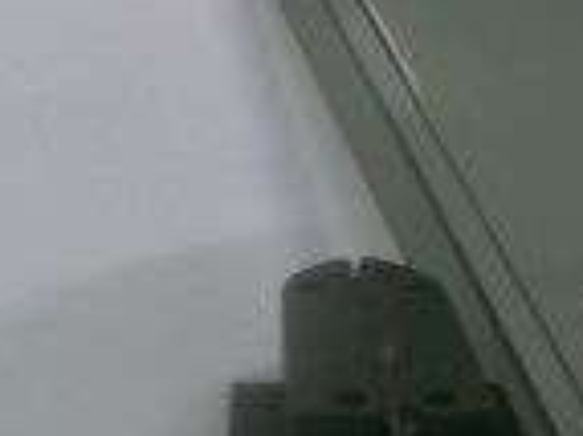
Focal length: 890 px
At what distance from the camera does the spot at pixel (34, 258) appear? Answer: 11.9 centimetres
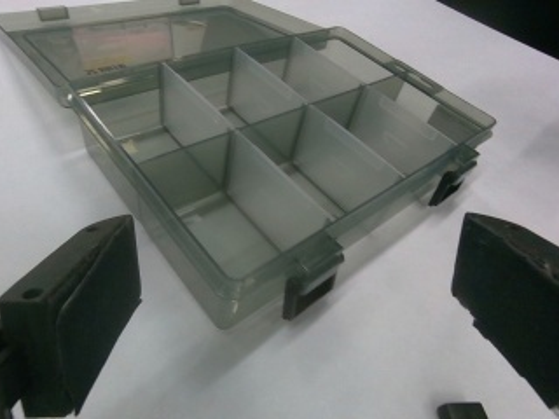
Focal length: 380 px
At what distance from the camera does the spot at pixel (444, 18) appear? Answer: 47.8 centimetres
